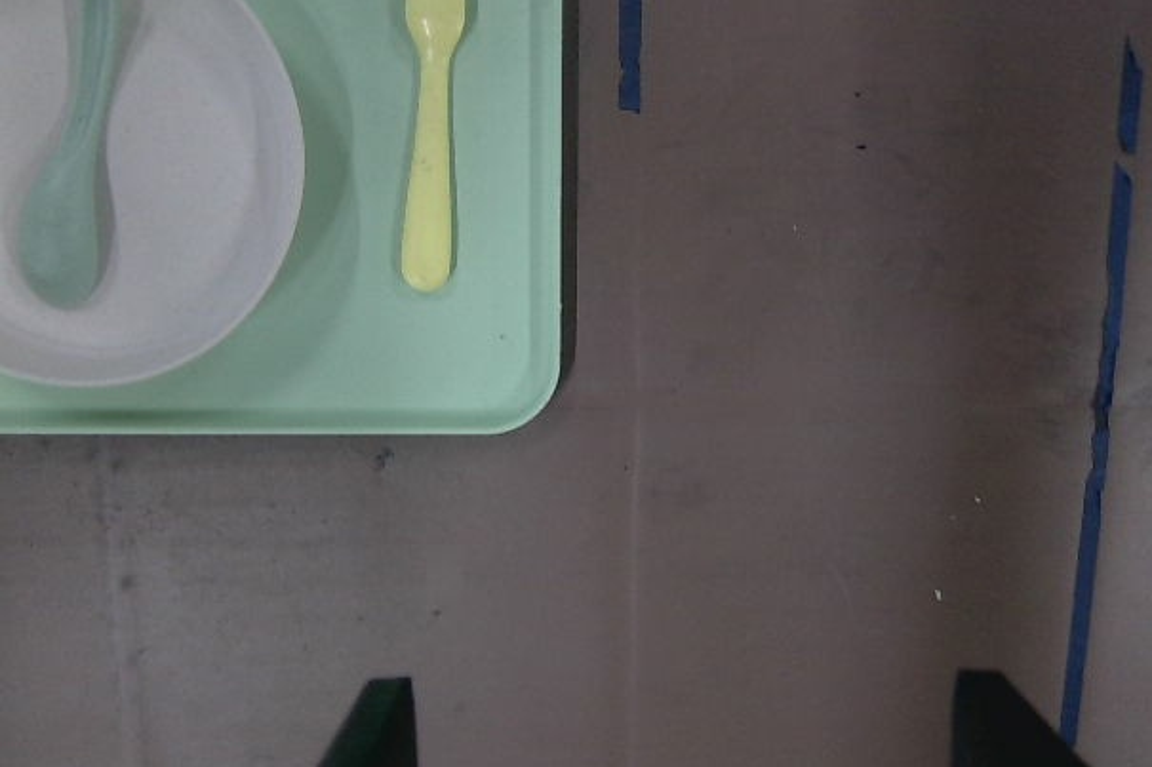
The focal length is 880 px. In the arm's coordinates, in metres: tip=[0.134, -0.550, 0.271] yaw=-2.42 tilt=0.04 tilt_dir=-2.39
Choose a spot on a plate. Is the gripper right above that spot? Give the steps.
Plate: at (193, 244)
Going straight down, the gripper lands at: (618, 447)
Error right in the picture ≈ -0.191 m
Error up in the picture ≈ 0.099 m
Picture right, in the arm's axes = (cos(yaw), sin(yaw)) = (cos(-2.42), sin(-2.42)) = (-0.751, -0.661)
Picture up, in the arm's axes = (-sin(yaw), cos(yaw)) = (0.661, -0.751)
Move = error right × picture right + error up × picture up = -0.191 × (-0.751, -0.661) + 0.099 × (0.661, -0.751) = (0.209, 0.052) m
Target = tip + move = (0.134, -0.550) + (0.209, 0.052) = (0.343, -0.498) m
Distance to move = √(0.209² + 0.052²) = 0.215 m
Lined up (within 0.02 m)? 0.215 ≥ 0.02, so no
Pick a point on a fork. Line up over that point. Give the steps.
Fork: at (433, 111)
Going straight down, the gripper lands at: (618, 447)
Error right in the picture ≈ -0.081 m
Error up in the picture ≈ 0.155 m
Picture right, in the arm's axes = (cos(yaw), sin(yaw)) = (cos(-2.42), sin(-2.42)) = (-0.751, -0.661)
Picture up, in the arm's axes = (-sin(yaw), cos(yaw)) = (0.661, -0.751)
Move = error right × picture right + error up × picture up = -0.081 × (-0.751, -0.661) + 0.155 × (0.661, -0.751) = (0.163, -0.063) m
Target = tip + move = (0.134, -0.550) + (0.163, -0.063) = (0.297, -0.613) m
Distance to move = √(0.163² + (-0.063)²) = 0.175 m
Lined up before the move (within 0.02 m)? 0.175 ≥ 0.02, so no
